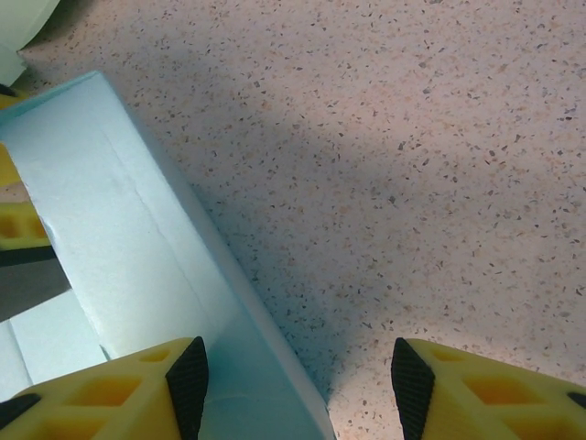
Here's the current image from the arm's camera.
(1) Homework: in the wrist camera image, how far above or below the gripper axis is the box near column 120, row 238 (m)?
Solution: up: 0.021 meters
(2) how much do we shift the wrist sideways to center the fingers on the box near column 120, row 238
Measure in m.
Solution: left: 0.054 meters
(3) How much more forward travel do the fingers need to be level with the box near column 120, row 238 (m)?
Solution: around 0.026 meters
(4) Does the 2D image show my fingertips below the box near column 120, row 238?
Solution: yes
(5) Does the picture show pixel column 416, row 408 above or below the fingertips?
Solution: below
